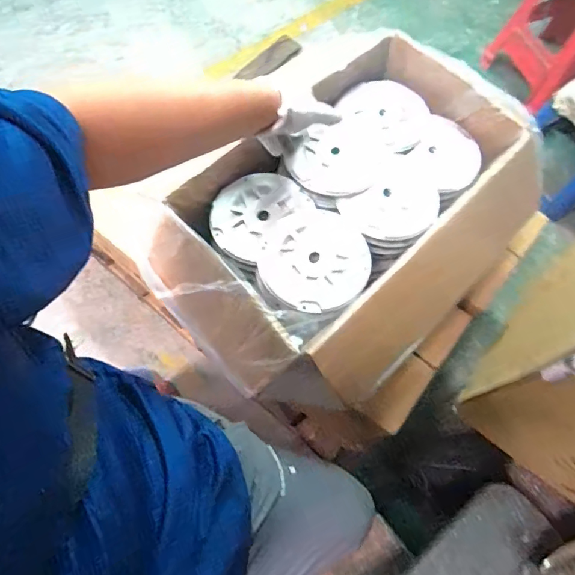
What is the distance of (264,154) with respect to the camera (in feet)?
1.960

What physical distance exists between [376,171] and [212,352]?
333 mm

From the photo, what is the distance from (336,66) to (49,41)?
5.374 ft

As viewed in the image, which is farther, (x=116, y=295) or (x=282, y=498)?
(x=116, y=295)

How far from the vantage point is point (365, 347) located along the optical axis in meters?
0.534

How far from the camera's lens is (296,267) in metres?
0.554

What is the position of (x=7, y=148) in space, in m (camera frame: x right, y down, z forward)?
(-0.153, -0.076, 0.242)

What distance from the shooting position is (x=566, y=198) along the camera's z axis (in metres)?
1.303

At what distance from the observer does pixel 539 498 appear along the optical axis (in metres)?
0.574

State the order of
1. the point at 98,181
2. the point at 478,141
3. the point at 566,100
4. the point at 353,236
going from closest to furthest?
1. the point at 98,181
2. the point at 353,236
3. the point at 478,141
4. the point at 566,100

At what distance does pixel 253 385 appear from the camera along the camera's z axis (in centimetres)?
54.5

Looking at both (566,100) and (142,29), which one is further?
(142,29)

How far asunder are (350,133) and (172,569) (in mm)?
575

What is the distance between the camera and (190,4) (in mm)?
1747

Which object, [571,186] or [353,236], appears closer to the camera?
[353,236]

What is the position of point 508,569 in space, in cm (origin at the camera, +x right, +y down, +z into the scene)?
(26.0, 33.1, 52.3)

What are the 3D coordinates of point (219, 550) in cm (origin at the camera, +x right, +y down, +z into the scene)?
(-7.1, 27.2, 46.0)

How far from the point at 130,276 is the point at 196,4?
3.986 feet

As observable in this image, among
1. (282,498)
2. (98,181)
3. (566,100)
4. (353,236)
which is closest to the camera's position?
(98,181)

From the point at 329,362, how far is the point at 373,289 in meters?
0.101

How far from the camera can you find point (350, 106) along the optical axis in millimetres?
664

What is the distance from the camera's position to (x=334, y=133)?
0.632m

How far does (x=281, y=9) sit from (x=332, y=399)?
169.9 cm
